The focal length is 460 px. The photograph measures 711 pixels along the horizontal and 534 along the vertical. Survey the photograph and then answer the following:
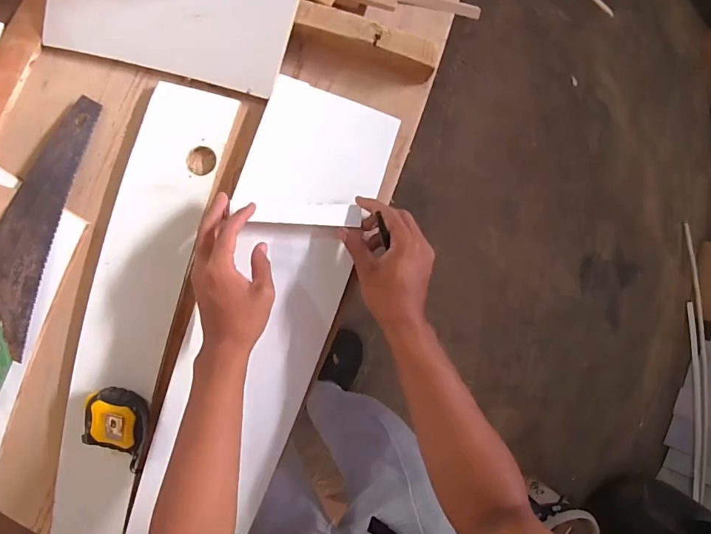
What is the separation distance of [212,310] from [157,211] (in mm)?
177

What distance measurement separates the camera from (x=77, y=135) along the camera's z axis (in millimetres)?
485

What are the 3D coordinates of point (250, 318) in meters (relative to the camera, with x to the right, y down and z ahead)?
(-0.102, 0.051, 0.437)

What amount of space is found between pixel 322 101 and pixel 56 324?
449mm

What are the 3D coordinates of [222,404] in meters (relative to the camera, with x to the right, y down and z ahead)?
(-0.128, 0.138, 0.420)

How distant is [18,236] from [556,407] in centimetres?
157.1

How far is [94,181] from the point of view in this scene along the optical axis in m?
0.511

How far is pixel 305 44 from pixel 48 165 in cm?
37.0

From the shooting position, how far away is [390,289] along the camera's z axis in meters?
0.477

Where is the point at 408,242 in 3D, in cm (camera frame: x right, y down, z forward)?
(5.7, -2.5, 48.4)

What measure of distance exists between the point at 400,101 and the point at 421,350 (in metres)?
0.316

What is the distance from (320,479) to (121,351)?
3.323ft

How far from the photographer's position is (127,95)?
511 mm

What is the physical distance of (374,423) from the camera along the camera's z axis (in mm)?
816

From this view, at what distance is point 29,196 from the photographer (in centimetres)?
46.3

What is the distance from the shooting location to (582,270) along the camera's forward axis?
56.16 inches

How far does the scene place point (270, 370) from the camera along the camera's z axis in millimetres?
531

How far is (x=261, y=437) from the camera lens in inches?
20.77
